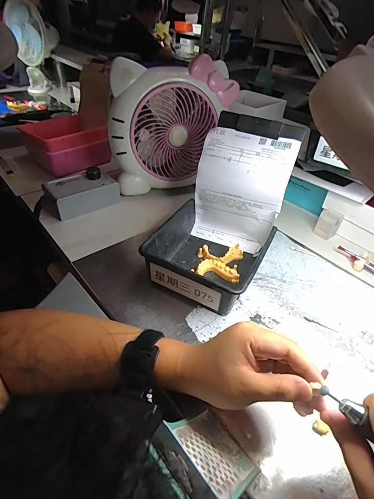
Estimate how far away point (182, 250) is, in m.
0.43
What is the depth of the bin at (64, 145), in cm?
75.5
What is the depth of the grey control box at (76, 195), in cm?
60.7
